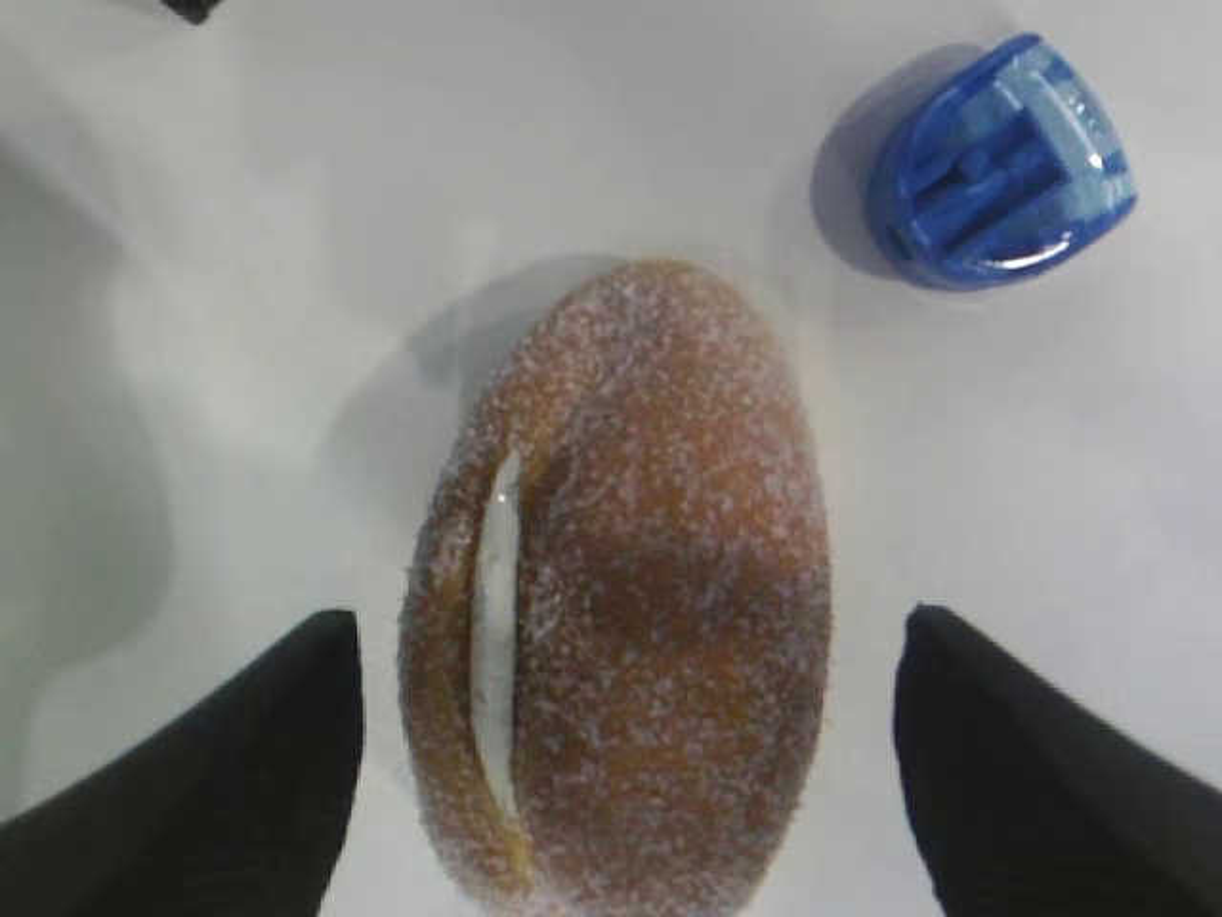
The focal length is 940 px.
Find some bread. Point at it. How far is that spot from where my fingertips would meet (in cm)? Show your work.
Where the fingertips would meet: at (630, 673), depth ≈ 12.0 cm
Bread: at (638, 438), depth ≈ 12.3 cm
Forward = object depth − fingertip depth = 12.3 − 12.0 = 0.3 cm
Right of the fingertips ≈ 0.1 cm
Down from the fingertips ≈ -3.0 cm
Total distance = √(forward² + right² + down²) = √(0.3² + 0.1² + (-3.0)²) = 3.0 cm
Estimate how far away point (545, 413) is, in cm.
13.0
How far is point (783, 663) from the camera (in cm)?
12.1
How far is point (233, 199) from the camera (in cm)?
17.5
